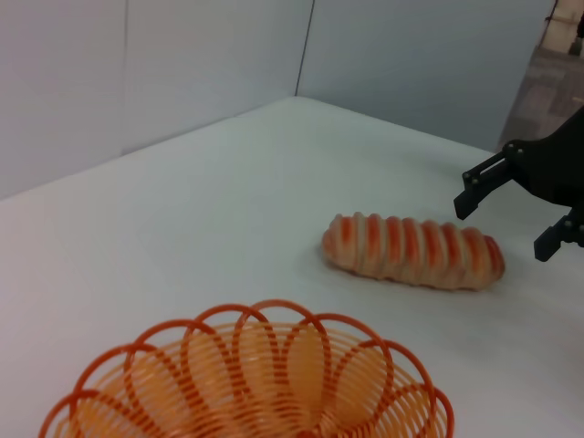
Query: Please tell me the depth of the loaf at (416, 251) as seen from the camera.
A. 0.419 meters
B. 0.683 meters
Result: A. 0.419 meters
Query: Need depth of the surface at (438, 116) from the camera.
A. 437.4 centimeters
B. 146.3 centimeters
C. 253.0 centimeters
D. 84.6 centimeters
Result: D. 84.6 centimeters
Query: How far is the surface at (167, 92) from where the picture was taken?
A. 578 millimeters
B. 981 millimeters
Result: A. 578 millimeters
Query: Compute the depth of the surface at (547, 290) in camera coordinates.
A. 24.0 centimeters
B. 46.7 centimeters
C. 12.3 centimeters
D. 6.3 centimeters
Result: B. 46.7 centimeters
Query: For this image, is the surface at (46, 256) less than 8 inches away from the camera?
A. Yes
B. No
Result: B. No
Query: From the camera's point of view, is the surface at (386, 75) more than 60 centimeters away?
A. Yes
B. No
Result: A. Yes
